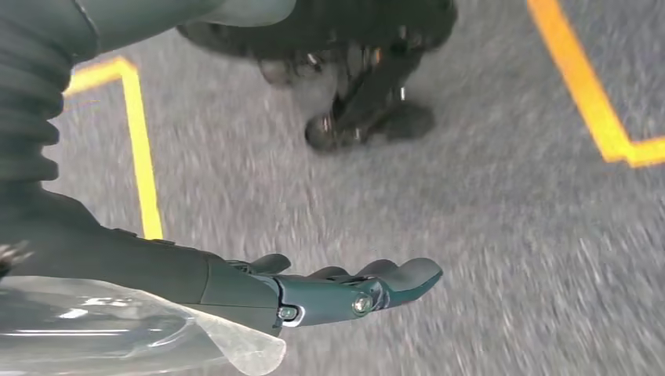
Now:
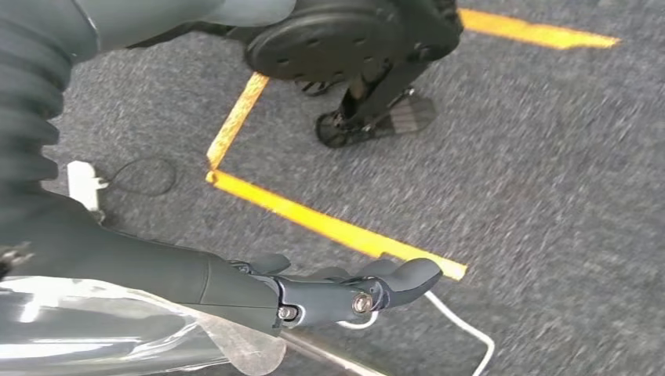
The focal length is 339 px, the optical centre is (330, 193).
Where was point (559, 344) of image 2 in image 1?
out of view
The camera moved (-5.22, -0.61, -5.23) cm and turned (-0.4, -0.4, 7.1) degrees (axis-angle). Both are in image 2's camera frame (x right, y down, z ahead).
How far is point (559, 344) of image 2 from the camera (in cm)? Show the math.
In image 1: out of view, so can't triangulate
Estimated depth: about 37.7 cm
